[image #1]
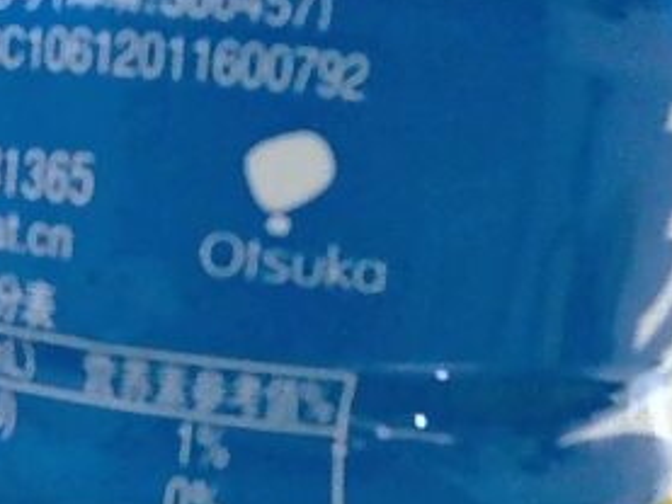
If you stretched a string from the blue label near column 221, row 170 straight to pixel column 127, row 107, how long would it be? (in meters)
0.006

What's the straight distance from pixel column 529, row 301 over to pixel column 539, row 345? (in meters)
0.003

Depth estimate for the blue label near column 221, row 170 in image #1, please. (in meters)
0.053

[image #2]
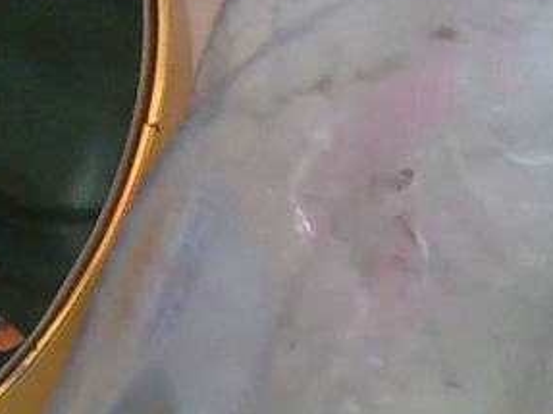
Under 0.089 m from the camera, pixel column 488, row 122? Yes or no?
No.

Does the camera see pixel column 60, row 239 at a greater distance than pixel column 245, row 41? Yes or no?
No.

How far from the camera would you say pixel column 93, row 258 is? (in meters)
0.105

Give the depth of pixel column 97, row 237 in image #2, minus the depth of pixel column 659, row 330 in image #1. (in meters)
0.038

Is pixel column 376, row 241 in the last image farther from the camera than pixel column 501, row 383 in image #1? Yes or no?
Yes.

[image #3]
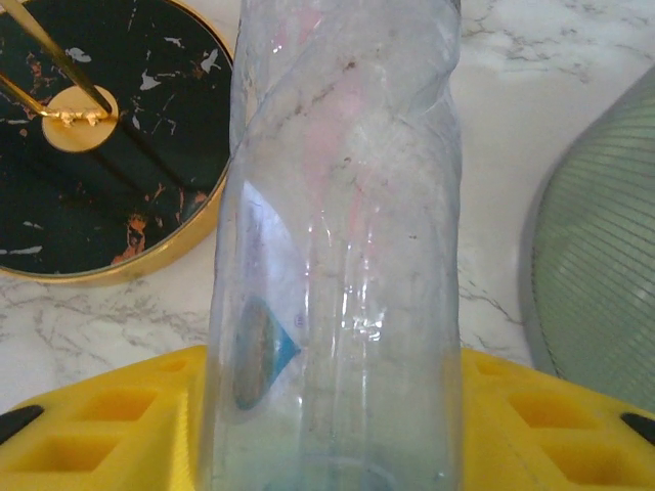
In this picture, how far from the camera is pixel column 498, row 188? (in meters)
0.199

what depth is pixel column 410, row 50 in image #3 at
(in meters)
0.077

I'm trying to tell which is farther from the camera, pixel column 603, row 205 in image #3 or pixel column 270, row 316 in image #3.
pixel column 603, row 205 in image #3

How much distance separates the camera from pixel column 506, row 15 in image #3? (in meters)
0.223

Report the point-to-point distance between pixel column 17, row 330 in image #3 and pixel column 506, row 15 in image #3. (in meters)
0.299

